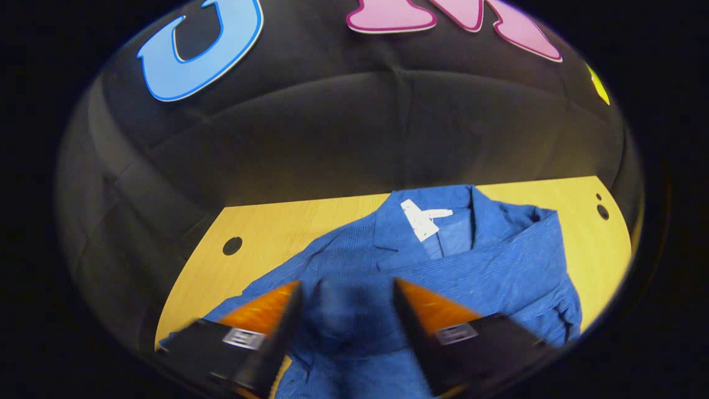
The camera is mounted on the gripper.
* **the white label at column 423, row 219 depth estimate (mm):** 296
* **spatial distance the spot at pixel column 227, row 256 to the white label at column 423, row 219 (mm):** 369
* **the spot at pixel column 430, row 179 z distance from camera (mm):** 346
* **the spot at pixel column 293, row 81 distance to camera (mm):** 223
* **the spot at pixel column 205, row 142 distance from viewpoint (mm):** 294
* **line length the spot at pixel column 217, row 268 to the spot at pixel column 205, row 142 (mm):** 283
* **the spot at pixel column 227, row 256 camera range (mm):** 316
